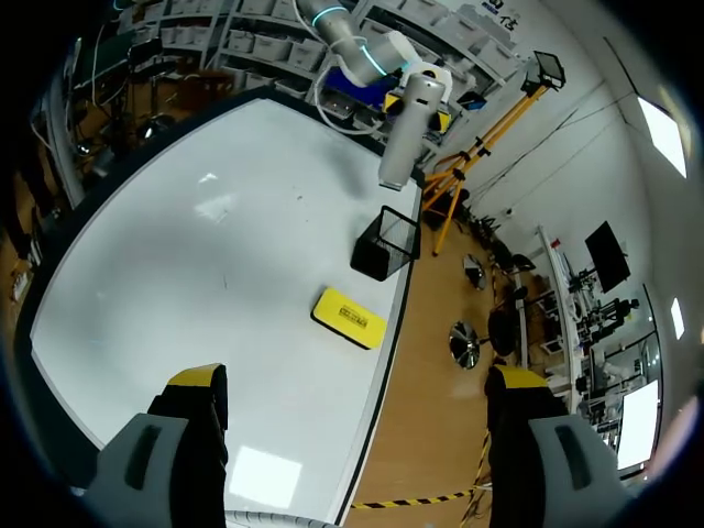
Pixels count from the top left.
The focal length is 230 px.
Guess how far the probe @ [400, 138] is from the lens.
~282 millimeters.
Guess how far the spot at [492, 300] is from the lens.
~2018 millimeters.
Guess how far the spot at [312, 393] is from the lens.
~279 millimeters.
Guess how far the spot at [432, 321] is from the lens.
~1509 millimeters.
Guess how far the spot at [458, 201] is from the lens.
~1974 millimeters.
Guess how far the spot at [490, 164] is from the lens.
~1981 millimeters.
